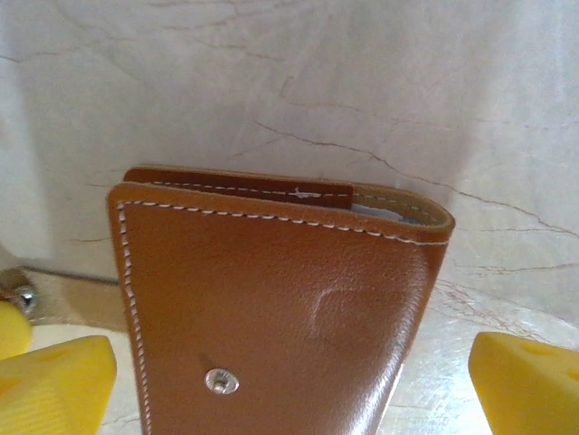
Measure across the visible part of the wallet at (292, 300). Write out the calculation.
Actual size ≈ 7.1 cm
Edges: (124, 300), (427, 300)
Size in pixels = 427 − 124 = 303 px
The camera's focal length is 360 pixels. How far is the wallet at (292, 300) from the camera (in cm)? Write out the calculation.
Depth = focal length × actual size ÷ size in pixels = 360 × 7.1 ÷ 303 = 8.4 cm
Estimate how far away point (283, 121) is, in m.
0.081
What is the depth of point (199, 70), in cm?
7.8
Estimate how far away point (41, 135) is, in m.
0.090
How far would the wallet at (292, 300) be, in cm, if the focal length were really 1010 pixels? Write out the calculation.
Depth = focal length × actual size ÷ size in pixels = 1010 × 7.1 ÷ 303 = 23.7 cm
